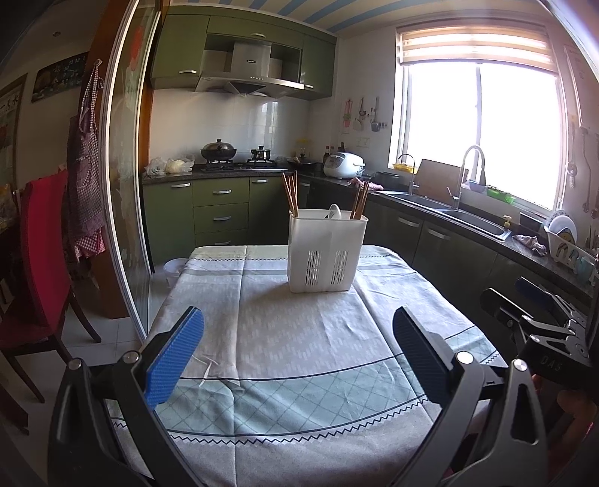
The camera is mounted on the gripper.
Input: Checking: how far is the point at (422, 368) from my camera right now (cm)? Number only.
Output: 7.6
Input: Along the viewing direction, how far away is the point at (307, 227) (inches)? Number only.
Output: 15.8
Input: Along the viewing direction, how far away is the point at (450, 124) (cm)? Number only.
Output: 125.9
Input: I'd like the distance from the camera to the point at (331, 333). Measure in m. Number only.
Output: 0.360
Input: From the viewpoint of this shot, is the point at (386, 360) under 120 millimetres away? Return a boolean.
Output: False
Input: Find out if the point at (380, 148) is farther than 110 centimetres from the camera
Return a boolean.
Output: True
